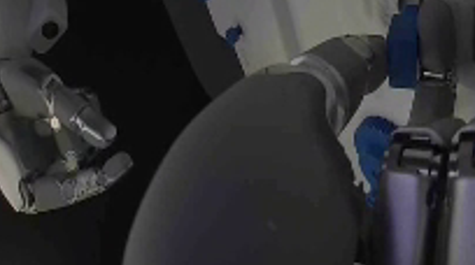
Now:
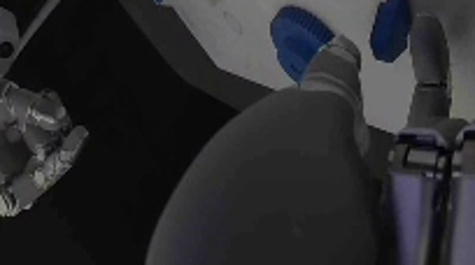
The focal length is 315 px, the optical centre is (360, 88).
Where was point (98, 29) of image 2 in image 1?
[126, 4]
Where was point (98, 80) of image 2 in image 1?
[115, 54]
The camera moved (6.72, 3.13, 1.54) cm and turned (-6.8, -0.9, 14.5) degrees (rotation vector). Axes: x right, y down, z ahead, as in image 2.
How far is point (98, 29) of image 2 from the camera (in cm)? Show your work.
Same point in image 1: (126, 4)
Lens distortion: too large to triangulate
Depth by eye ≈ 76.9 cm
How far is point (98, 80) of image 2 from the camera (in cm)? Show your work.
Same point in image 1: (115, 54)
Lens distortion: too large to triangulate
Depth by eye ≈ 77.4 cm
